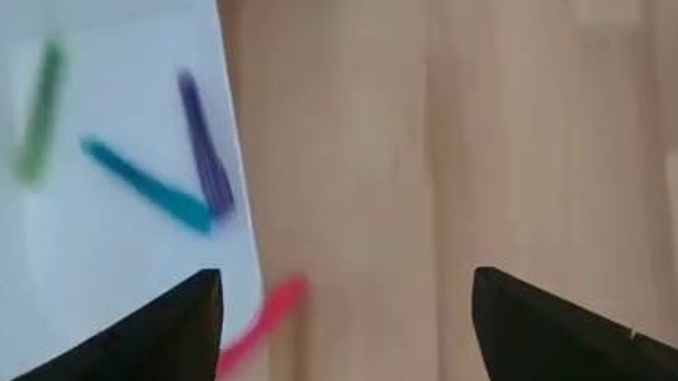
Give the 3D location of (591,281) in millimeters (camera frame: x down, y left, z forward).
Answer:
(52, -143, 305)

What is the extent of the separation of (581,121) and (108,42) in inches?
11.13

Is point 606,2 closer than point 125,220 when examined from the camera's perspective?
No

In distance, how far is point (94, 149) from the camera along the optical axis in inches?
11.46

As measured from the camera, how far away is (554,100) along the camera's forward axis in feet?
1.053

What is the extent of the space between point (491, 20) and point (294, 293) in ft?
0.664

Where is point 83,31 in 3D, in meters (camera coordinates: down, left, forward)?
(-0.091, 0.147, 0.292)

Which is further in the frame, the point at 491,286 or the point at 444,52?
the point at 444,52

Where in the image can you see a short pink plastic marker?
(265,320)

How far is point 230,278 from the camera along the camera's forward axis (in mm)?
277

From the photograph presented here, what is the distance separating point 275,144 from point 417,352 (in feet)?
0.468

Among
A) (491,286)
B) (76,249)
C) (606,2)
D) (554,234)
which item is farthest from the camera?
(606,2)

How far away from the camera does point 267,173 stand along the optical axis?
0.987 feet

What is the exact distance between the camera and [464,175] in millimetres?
309

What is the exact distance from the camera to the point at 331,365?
286 mm

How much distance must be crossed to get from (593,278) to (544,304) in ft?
0.805

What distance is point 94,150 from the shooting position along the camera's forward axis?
291 millimetres

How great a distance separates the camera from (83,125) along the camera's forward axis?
11.53 inches
